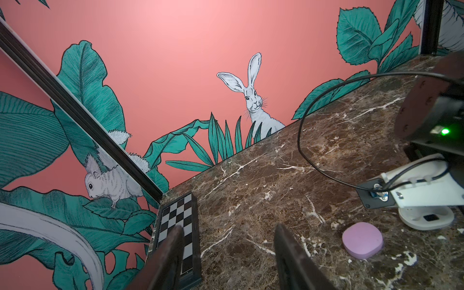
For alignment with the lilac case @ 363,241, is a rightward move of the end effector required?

Yes.

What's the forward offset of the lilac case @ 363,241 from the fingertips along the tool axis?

Estimated 4.2 in.

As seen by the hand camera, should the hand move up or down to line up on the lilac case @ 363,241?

Head down to aim at the lilac case @ 363,241.

